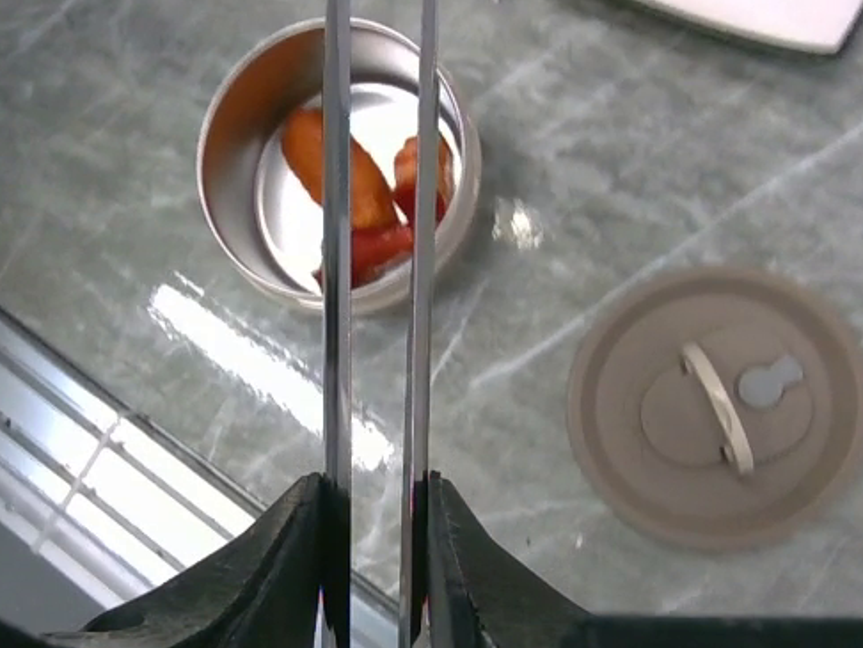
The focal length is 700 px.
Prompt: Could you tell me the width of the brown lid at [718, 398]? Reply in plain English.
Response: The width across the brown lid at [718, 398] works out to 11.4 cm.

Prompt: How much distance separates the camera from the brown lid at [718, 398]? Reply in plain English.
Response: The photo places the brown lid at [718, 398] at a depth of 25.0 cm.

